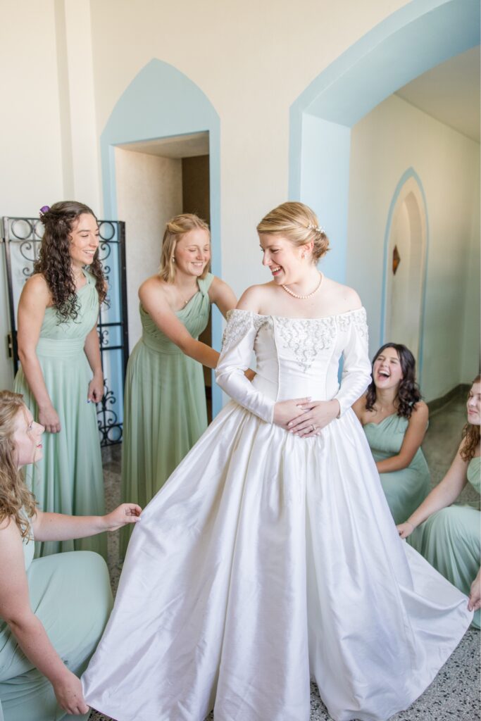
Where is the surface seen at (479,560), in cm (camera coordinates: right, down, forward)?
(99, 83, 252)

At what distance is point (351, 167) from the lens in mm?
4770

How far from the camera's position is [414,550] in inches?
98.0

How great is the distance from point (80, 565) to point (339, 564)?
0.89m

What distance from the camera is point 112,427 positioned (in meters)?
4.88

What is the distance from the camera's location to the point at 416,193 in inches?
245

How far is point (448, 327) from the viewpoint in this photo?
7598mm

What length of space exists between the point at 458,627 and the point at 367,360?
43.5 inches

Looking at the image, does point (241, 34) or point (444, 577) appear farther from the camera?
point (241, 34)

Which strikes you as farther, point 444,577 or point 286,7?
point 286,7

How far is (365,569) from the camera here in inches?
78.0

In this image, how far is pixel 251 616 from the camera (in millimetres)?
1883

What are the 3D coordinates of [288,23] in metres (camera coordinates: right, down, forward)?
(0.26, -1.86, 3.35)

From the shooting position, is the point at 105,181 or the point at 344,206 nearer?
the point at 344,206

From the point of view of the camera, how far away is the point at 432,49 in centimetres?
316

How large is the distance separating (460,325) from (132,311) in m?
4.92

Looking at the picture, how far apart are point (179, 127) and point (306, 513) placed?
2923mm

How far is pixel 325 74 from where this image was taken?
3.24 metres

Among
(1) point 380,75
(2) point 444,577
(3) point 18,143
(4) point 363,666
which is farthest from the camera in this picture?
(3) point 18,143

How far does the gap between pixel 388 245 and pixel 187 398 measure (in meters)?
3.37

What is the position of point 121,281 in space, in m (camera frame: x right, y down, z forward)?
(-0.92, -0.61, 4.69)

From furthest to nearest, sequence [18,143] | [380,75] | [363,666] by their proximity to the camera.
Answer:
[18,143] → [380,75] → [363,666]

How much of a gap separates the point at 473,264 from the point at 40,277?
22.4 ft
